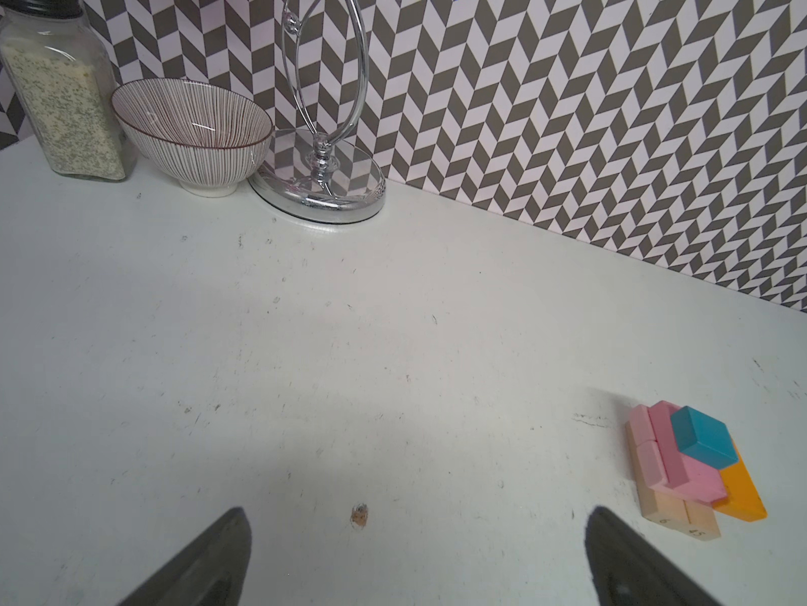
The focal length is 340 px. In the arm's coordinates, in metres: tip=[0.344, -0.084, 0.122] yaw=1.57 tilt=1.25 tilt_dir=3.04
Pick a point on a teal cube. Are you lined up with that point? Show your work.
Teal cube: pixel (703, 438)
Spot straight below the gripper: (349, 593)
Gap right in the picture ≈ 0.219 m
Gap up in the picture ≈ 0.077 m
Picture right, in the arm's axes = (cos(yaw), sin(yaw)) = (cos(1.57), sin(1.57)) = (0.001, 1.000)
Picture up, in the arm's axes = (-sin(yaw), cos(yaw)) = (-1.000, 0.001)
Move = gap right × picture right + gap up × picture up = 0.219 × (0.001, 1.000) + 0.077 × (-1.000, 0.001) = (-0.077, 0.219) m
New position = tip + move = (0.344, -0.084) + (-0.077, 0.219) = (0.267, 0.135) m
Distance to move = √((-0.077)² + 0.219²) = 0.232 m
Lined up (within 0.02 m)? 0.232 ≥ 0.02, so no
